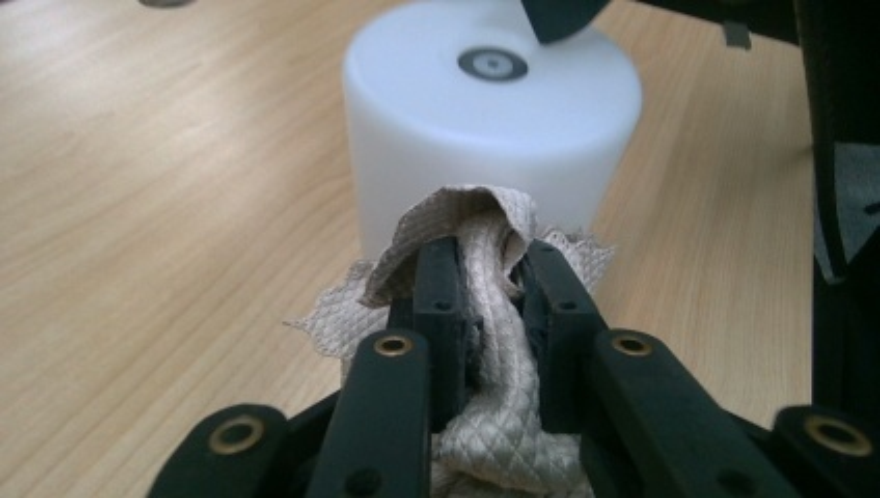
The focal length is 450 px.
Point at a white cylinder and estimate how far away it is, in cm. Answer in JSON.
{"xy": [480, 108], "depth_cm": 11.1}
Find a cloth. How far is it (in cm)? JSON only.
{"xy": [499, 459], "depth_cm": 7.3}
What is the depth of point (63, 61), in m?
0.315
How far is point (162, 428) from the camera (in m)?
0.172
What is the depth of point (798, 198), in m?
0.279
